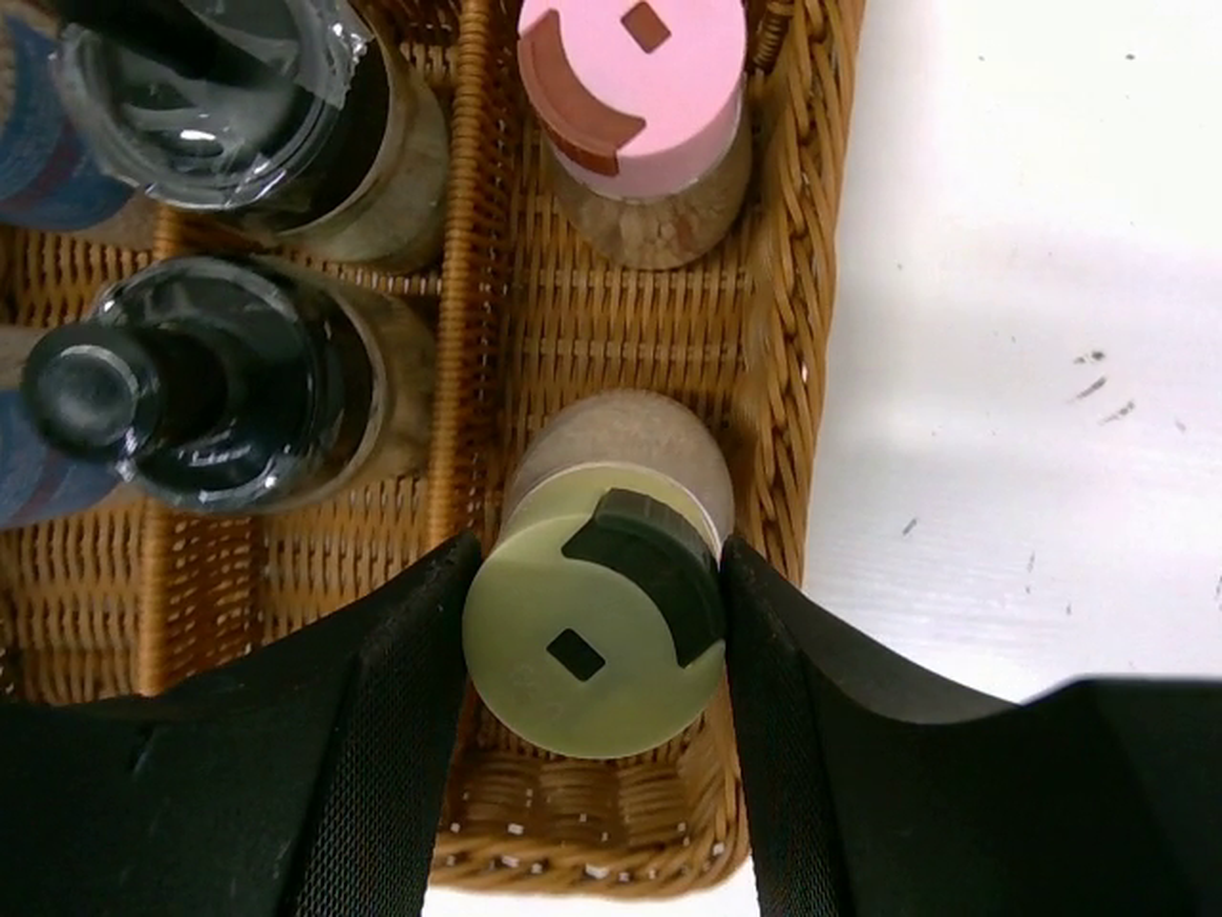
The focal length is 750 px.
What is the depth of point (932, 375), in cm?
26.8
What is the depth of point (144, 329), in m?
0.132
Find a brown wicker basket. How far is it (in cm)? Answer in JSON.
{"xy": [159, 577], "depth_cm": 22.2}
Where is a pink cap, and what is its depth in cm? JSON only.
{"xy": [634, 81], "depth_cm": 15.0}
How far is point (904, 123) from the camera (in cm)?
26.0
